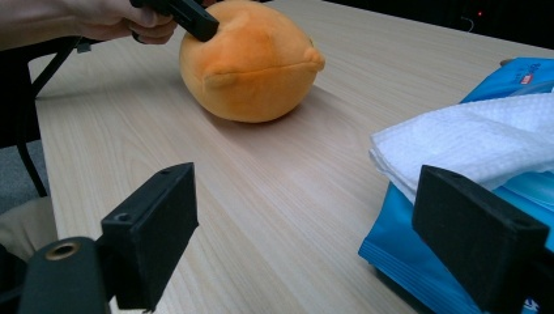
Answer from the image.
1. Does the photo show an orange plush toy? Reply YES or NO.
YES.
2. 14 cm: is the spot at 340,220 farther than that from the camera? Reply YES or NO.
YES.
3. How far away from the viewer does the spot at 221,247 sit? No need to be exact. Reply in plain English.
Along the camera's viewing axis, the spot at 221,247 is 19 cm out.
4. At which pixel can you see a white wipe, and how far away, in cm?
472,149, 13 cm
